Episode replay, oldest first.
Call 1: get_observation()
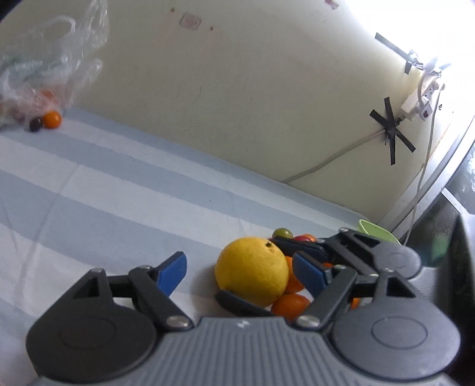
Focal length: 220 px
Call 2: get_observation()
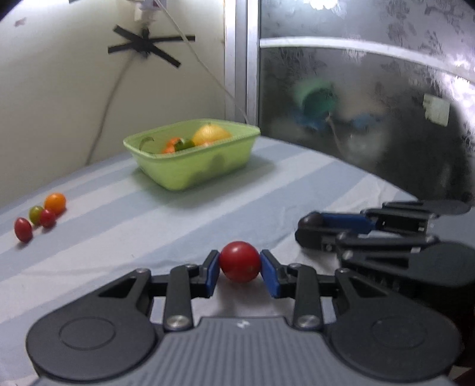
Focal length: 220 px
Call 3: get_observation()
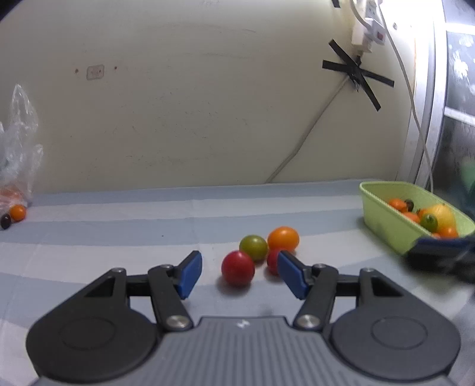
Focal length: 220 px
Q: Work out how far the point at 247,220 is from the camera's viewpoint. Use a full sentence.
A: From the viewpoint of this photo, the point at 247,220 is 294 millimetres away.
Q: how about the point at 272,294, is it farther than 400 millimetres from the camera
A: No.
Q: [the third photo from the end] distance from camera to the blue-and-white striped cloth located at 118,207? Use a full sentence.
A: The scene depth at the blue-and-white striped cloth located at 118,207 is 195 millimetres.
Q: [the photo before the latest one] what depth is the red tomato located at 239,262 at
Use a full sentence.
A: The z-distance from the camera to the red tomato located at 239,262 is 138 millimetres.
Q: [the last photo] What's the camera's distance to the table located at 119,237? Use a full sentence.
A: The estimated depth of the table located at 119,237 from the camera is 230 millimetres.
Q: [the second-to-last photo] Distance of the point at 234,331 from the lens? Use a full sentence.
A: The estimated depth of the point at 234,331 from the camera is 54 millimetres.
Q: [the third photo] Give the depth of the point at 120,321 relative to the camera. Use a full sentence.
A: From the look of it, the point at 120,321 is 53 millimetres from the camera.
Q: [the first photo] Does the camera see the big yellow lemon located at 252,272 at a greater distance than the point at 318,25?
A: No.
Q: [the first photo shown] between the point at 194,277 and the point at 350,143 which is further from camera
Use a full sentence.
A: Seen from the camera, of the point at 194,277 and the point at 350,143 the further one is the point at 350,143.
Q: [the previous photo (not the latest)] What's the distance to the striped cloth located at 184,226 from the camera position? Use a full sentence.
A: The camera's distance to the striped cloth located at 184,226 comes out to 215 millimetres.
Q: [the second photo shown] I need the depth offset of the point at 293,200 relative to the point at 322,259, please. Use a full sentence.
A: Measured from the camera, the point at 293,200 sits behind the point at 322,259 by 73 millimetres.
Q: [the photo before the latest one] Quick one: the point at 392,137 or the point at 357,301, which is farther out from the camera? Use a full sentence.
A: Of the point at 357,301 and the point at 392,137, the one sitting further away is the point at 392,137.
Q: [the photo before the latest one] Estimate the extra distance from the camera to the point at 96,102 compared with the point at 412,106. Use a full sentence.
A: The difference in camera distance, the point at 96,102 minus the point at 412,106, is 54 millimetres.
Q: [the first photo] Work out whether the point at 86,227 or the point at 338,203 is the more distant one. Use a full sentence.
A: Between the point at 86,227 and the point at 338,203, the greater distance from the camera belongs to the point at 338,203.
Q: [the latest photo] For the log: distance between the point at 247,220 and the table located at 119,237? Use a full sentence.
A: The distance separating the point at 247,220 and the table located at 119,237 is roughly 166 millimetres.
